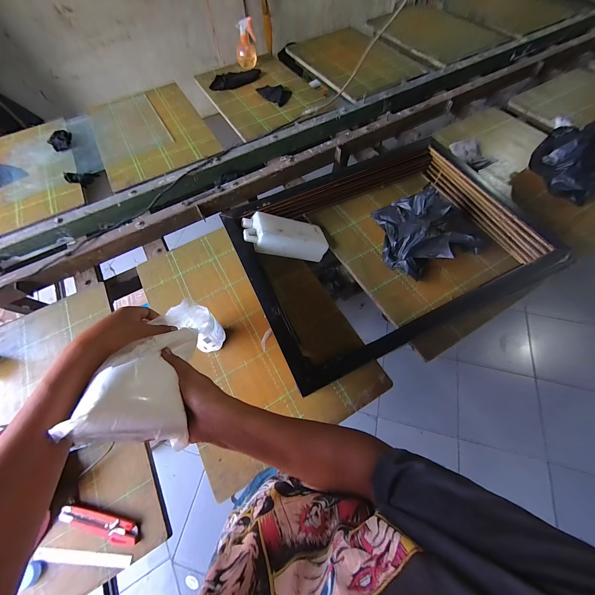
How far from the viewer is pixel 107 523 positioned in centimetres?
43.0

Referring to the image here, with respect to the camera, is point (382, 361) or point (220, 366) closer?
point (220, 366)

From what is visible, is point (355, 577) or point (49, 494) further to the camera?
point (49, 494)

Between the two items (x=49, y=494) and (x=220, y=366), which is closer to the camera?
(x=49, y=494)

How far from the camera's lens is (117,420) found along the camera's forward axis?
0.260 metres

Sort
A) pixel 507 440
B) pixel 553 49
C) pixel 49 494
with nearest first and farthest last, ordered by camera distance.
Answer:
pixel 49 494, pixel 553 49, pixel 507 440

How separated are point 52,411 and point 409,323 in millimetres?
604

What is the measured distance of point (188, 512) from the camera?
1178 mm

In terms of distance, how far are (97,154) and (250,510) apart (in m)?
1.183

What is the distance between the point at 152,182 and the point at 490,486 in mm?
2129

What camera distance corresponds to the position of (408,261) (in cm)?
58.7

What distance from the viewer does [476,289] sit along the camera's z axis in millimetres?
579

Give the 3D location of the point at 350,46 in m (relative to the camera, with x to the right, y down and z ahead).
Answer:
(0.252, -1.196, 1.197)

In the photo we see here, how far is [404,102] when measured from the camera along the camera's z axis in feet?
3.501

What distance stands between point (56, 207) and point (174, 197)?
0.373 metres

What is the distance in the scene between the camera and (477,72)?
3.472 ft

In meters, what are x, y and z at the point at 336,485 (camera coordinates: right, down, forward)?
(0.050, 0.243, 0.326)

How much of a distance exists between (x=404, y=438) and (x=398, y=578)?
128.7 centimetres

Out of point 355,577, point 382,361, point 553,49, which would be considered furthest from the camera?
point 382,361

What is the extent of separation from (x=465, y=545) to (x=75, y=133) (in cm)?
148.8

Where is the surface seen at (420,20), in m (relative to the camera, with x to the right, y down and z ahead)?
(0.656, -1.470, 1.338)

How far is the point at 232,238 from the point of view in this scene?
579 millimetres

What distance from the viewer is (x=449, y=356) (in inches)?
56.23
